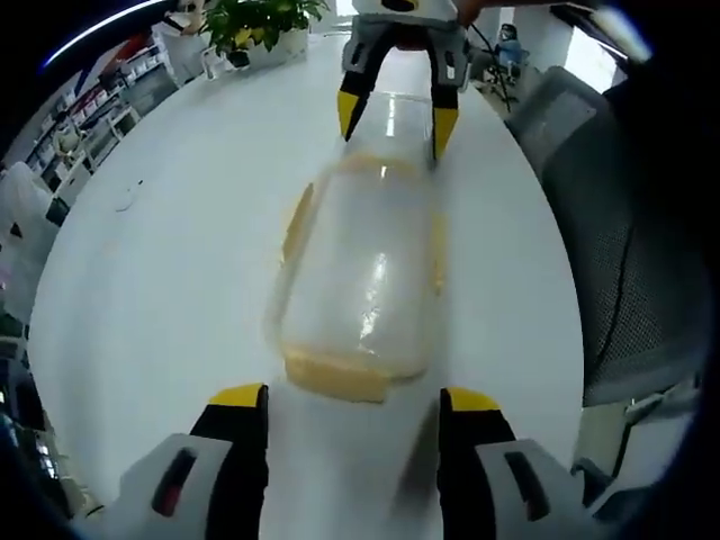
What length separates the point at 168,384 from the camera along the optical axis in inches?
5.16

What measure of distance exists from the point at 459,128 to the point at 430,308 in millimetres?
263

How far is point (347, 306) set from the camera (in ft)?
0.513

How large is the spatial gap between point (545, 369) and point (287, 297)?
20.3 centimetres

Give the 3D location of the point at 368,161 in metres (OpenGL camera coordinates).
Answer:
(0.012, 0.117, -0.219)

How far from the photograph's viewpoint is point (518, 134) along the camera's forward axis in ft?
0.904

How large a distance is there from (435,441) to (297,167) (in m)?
0.263

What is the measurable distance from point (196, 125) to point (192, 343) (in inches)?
16.98

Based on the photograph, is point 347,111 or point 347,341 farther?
point 347,111

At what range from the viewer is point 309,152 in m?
0.231

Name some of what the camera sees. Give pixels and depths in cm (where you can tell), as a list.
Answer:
- lidded clear container (361, 270)
- white table (170, 259): 17.9 cm

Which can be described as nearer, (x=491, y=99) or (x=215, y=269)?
(x=215, y=269)

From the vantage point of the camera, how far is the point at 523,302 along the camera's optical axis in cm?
15.3

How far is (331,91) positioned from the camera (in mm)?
316

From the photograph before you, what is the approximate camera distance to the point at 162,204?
0.710 ft

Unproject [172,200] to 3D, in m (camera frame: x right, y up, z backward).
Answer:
(-0.226, 0.095, -0.216)

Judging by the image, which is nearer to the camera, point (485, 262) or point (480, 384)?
point (480, 384)

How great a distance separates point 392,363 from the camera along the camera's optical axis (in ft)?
0.459
